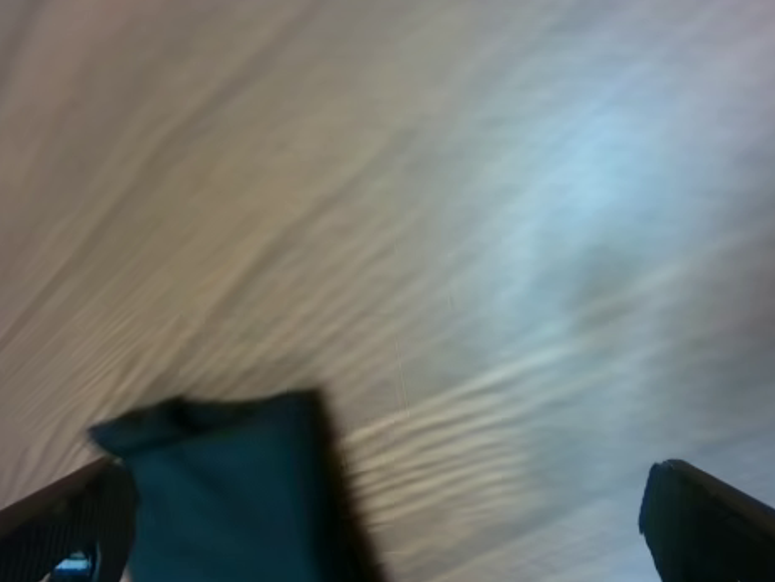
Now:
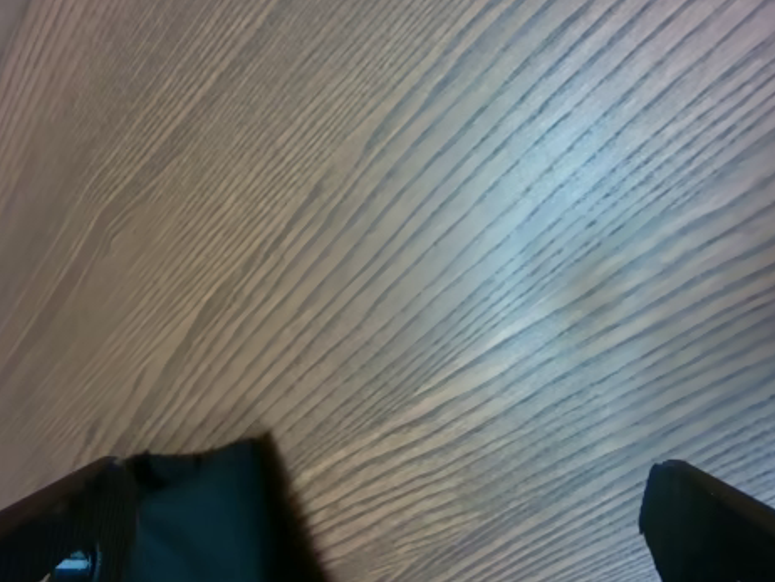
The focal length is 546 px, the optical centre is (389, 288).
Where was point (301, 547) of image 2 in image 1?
[348, 506]
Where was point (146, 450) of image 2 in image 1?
[187, 391]
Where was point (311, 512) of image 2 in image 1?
[362, 471]
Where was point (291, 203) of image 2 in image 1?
[372, 148]
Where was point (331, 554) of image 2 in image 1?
[380, 516]
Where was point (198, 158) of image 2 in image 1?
[272, 90]
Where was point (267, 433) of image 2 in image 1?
[321, 386]
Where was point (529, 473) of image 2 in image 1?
[605, 454]
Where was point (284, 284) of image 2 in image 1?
[355, 233]
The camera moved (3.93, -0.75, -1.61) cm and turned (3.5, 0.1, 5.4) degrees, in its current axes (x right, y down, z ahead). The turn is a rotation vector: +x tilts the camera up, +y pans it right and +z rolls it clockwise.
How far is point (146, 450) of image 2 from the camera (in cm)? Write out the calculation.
Same point in image 1: (187, 391)
Lens distortion: small
With the camera's turn undone = (187, 391) rotated by (-3.5, -0.1, -5.4) degrees = (195, 445)
Parallax in x = 195 − 146 = 49 px
Pixels from centre = 195 − 389 = -194 px
Depth = (focal length × move right − pixels from centre × move ahead) ÷ parallax = (546 × 3.93 − (-194) × (-1.61)) ÷ 49 = (2145.78 − 312.34) ÷ 49 = 1833.44 ÷ 49 = 37.4 cm
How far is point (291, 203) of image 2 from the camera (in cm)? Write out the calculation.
Same point in image 1: (372, 148)
Lens distortion: small
With the camera's turn undone = (372, 148) rotated by (-3.5, -0.1, -5.4) degrees = (360, 185)
Parallax in x = 360 − 291 = 69 px
Pixels from centre = 360 − 389 = -29 px
Depth = (focal length × move right − pixels from centre × move ahead) ÷ parallax = (546 × 3.93 − (-29) × (-1.61)) ÷ 69 = (2145.78 − 46.69) ÷ 69 = 2099.09 ÷ 69 = 30.4 cm
